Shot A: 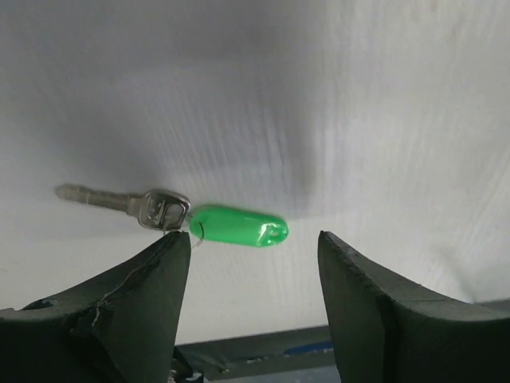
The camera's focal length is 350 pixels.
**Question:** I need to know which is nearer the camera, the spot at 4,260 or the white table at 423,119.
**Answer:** white table at 423,119

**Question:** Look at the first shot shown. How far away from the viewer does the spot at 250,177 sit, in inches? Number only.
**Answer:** 5.4

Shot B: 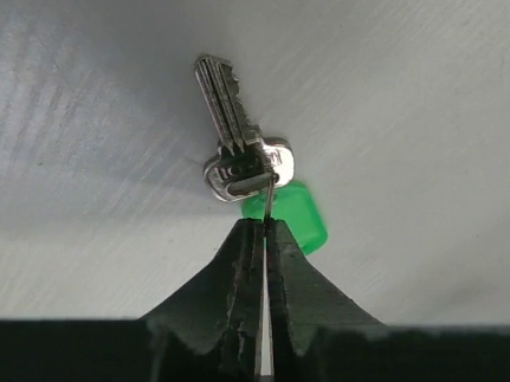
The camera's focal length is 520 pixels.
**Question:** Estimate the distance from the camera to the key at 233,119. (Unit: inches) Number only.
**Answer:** 4.9

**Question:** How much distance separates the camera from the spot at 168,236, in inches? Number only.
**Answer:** 6.5

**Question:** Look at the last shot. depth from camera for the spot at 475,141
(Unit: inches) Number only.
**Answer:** 6.9

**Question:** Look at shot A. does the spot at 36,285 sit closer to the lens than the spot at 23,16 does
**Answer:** No.

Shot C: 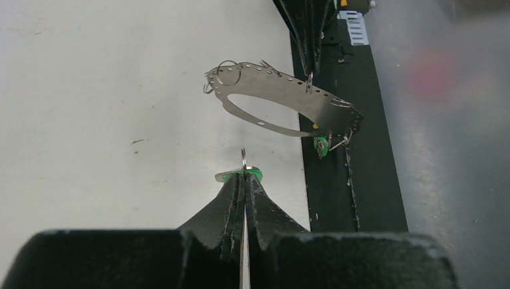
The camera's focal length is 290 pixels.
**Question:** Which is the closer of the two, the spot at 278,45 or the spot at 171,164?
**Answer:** spot at 171,164

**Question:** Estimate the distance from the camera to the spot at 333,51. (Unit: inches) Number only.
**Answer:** 18.1

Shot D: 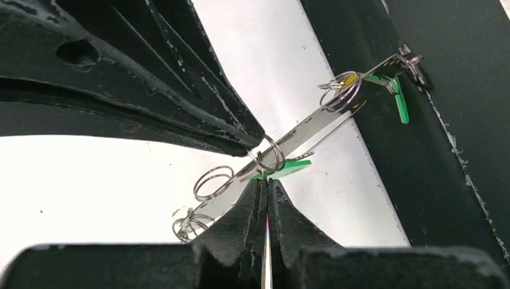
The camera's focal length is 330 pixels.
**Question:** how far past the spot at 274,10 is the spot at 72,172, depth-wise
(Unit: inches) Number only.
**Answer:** 7.3

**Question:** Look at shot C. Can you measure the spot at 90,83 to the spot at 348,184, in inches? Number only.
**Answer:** 16.1

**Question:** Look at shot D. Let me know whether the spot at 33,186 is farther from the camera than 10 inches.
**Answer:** Yes.

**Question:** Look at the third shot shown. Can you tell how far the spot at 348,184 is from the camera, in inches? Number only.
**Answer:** 15.6

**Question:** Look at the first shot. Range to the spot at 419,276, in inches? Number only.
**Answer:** 8.3

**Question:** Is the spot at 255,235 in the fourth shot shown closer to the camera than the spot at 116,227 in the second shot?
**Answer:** Yes.

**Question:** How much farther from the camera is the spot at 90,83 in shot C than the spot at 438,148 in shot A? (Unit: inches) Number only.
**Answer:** 11.8

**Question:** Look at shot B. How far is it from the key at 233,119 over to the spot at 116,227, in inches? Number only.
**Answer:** 2.1

